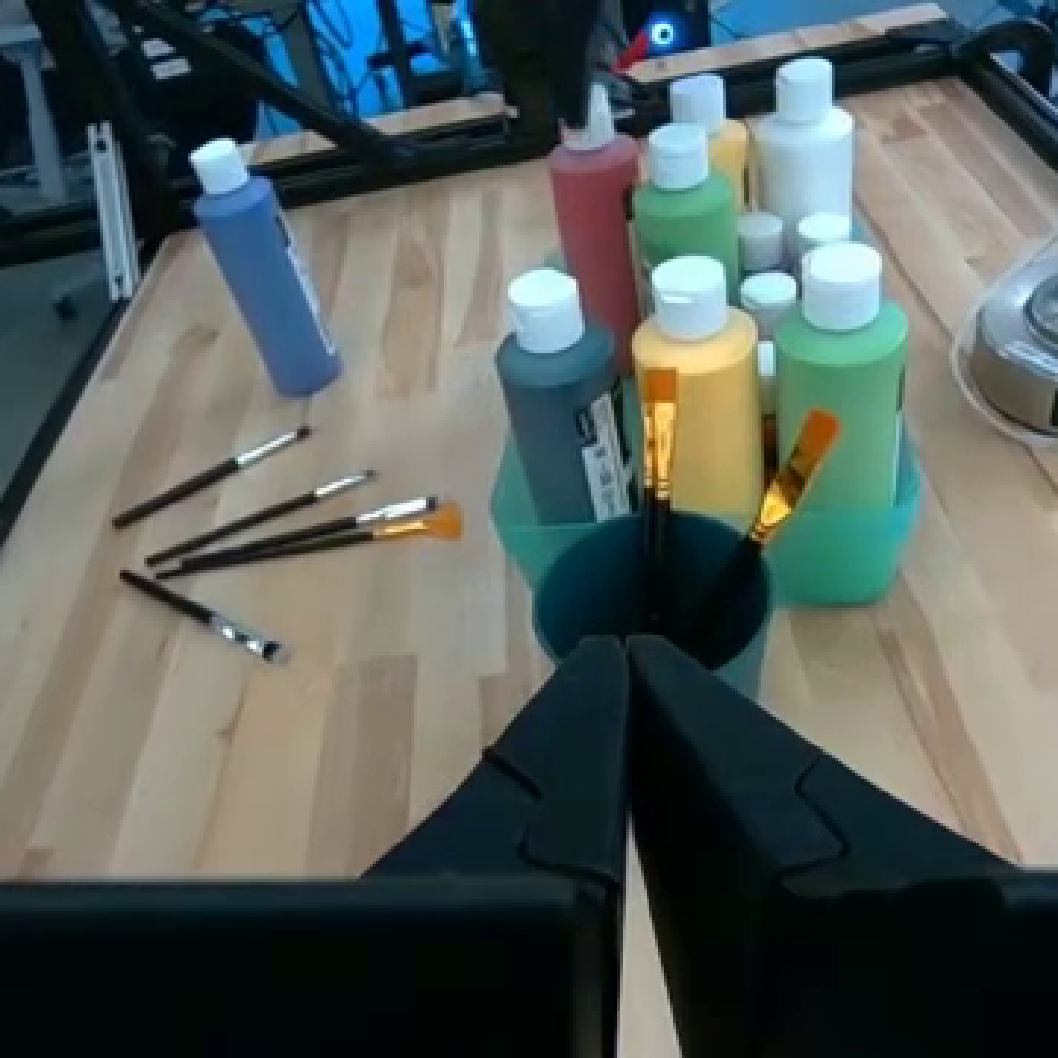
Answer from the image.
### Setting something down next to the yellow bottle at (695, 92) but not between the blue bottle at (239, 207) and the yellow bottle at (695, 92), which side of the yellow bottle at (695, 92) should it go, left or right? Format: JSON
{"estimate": "right"}

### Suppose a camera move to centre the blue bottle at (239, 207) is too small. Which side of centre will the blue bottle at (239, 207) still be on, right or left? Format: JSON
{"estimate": "left"}

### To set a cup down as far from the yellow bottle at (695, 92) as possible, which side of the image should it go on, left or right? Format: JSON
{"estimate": "left"}

